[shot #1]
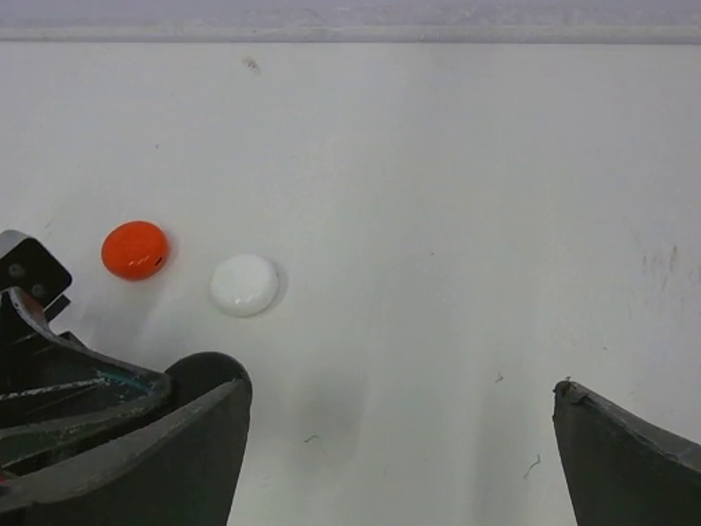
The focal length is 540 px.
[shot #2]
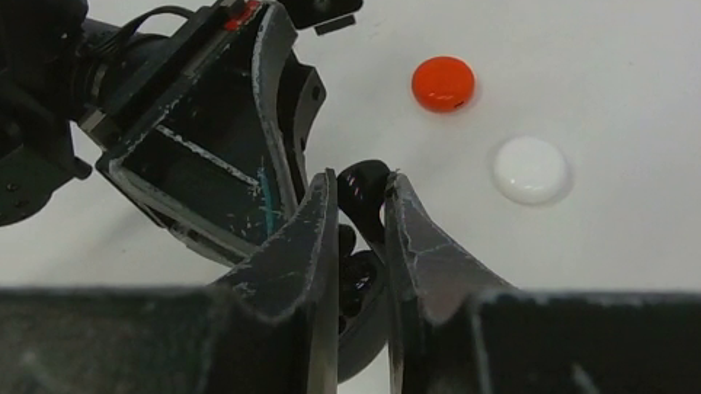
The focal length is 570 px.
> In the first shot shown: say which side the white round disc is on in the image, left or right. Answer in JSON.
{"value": "left"}
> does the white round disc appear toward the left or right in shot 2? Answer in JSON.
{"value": "right"}
